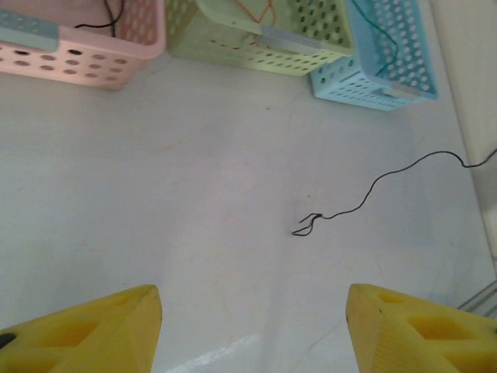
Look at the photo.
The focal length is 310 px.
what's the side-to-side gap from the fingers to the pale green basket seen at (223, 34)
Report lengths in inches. Approximately 1.1 inches to the left.
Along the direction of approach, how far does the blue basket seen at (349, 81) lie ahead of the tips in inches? That'd be 12.6 inches.
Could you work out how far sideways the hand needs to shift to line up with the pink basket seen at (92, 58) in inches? 4.4 inches to the left, more or less.
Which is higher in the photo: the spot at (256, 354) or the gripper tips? In the photo, the gripper tips appear higher than the spot at (256, 354).
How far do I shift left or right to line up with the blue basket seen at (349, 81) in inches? 4.7 inches to the right to line up with the blue basket seen at (349, 81).
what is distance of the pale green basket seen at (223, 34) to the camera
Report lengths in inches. Looks like 10.9 inches.
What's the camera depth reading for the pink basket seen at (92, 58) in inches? Somewhere near 8.3 inches.
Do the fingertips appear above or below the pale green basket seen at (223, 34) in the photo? In the photo, the fingertips are below the pale green basket seen at (223, 34).
